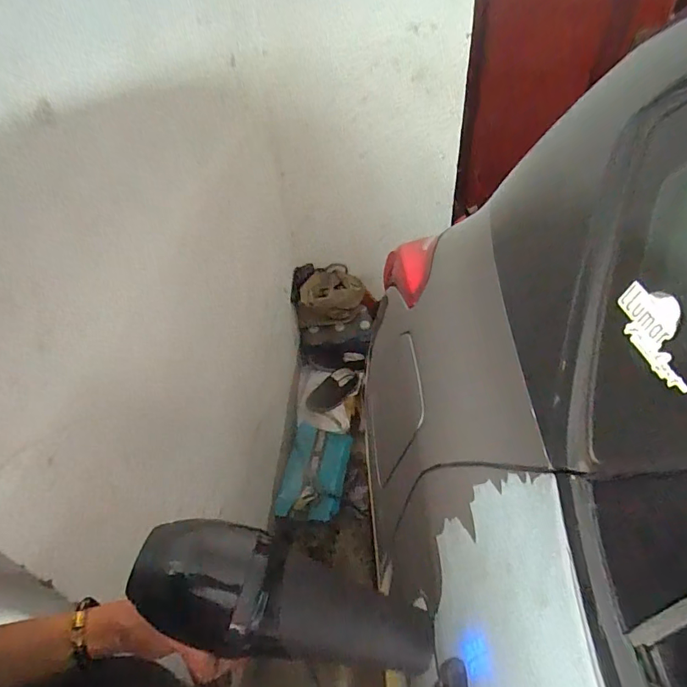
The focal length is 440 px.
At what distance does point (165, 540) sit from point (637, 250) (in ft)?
1.420

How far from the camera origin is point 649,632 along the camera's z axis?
0.275 meters

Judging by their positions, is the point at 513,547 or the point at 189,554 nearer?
the point at 189,554

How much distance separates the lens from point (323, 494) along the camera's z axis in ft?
4.525

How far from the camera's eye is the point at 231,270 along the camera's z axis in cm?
92.0

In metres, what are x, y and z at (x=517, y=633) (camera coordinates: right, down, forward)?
(0.136, 0.227, 0.343)

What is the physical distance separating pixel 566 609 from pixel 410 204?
1.427 m

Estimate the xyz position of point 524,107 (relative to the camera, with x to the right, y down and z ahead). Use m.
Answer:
(0.592, -0.772, 1.443)

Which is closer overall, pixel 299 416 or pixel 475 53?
pixel 475 53

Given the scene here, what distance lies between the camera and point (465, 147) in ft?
4.913

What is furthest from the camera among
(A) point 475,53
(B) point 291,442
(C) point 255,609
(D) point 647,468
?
(B) point 291,442

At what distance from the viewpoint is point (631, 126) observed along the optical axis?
385 millimetres

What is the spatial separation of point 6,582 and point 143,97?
0.688 m

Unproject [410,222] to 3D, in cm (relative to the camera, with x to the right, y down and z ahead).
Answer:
(24.0, -43.4, 157.3)

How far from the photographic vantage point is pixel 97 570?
517 mm

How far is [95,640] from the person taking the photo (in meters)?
0.369

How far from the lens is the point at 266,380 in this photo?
1.197m

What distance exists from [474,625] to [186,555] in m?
0.248

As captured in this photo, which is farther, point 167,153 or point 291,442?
point 291,442

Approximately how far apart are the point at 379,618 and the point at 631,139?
0.452 metres

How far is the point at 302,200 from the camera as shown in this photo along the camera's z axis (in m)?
1.508

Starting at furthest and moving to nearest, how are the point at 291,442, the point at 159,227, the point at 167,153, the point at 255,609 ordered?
the point at 291,442, the point at 167,153, the point at 159,227, the point at 255,609

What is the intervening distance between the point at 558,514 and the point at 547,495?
1.7 centimetres
